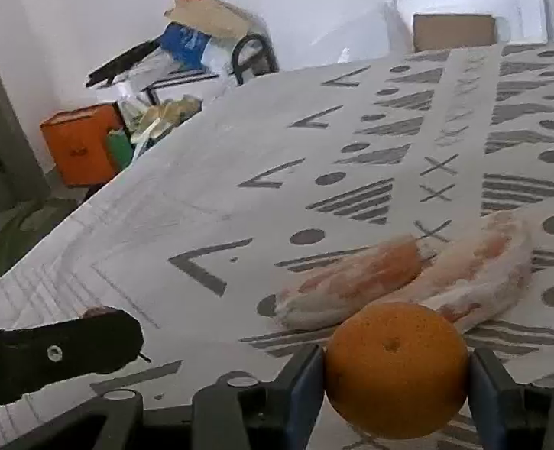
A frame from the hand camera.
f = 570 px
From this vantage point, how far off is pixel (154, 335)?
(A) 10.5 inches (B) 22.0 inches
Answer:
A
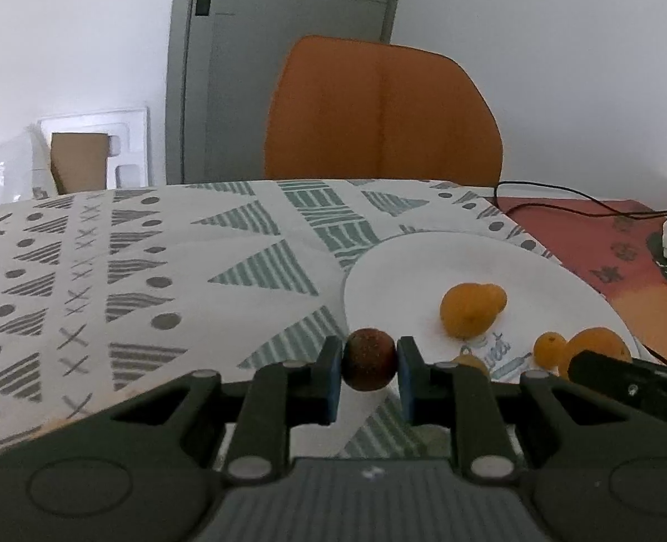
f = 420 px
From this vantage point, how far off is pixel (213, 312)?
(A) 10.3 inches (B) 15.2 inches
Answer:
A
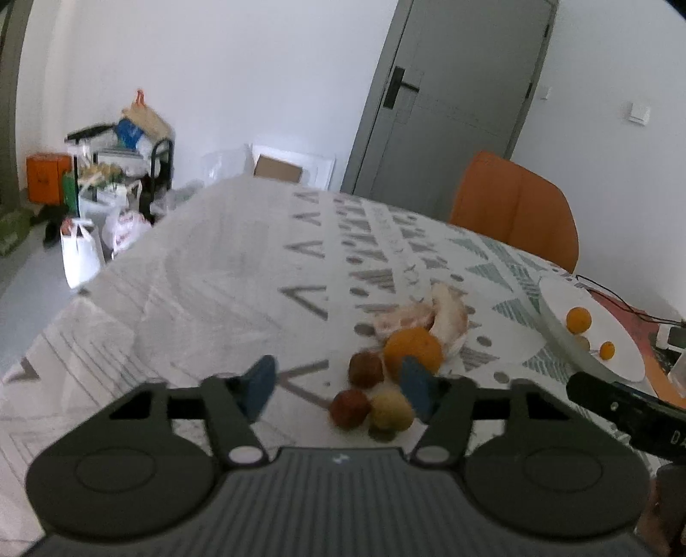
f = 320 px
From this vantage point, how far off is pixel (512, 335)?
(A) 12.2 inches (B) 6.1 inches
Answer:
A
